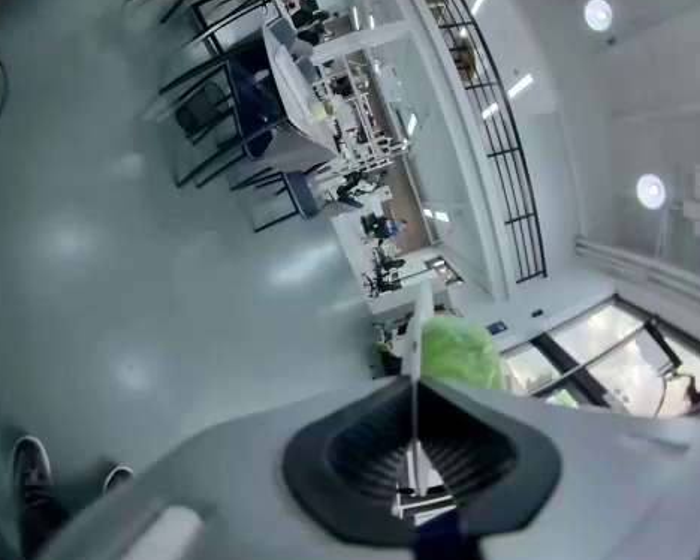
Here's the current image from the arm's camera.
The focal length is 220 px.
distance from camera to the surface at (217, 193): 5 feet
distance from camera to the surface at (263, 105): 4 feet
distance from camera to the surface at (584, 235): 10 feet
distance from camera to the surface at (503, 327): 11 feet
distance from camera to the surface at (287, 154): 4 feet
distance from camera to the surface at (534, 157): 10 feet
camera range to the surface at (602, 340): 7 feet
